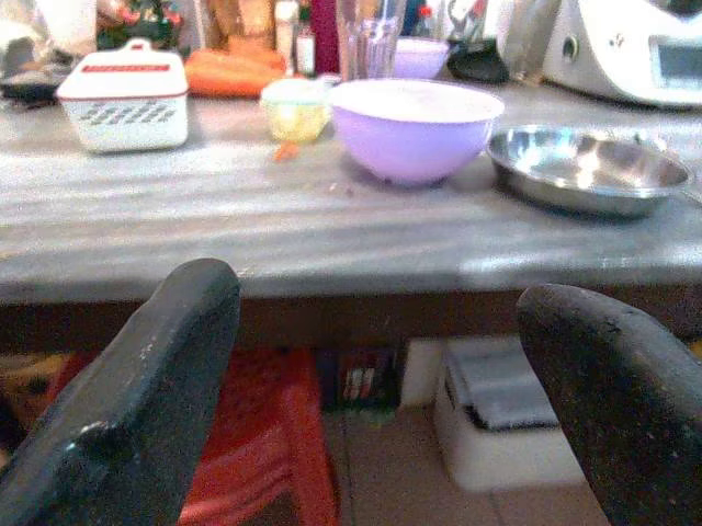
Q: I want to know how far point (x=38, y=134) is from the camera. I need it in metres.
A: That's 0.460 m.
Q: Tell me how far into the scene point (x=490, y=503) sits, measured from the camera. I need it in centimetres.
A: Point (x=490, y=503) sits about 89.3 cm away.
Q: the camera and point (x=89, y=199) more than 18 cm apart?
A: Yes.
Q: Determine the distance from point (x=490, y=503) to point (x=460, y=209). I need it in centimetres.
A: They're about 77.2 cm apart.
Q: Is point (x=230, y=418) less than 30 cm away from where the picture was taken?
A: No.
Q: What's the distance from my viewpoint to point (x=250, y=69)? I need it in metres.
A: About 0.632 m.
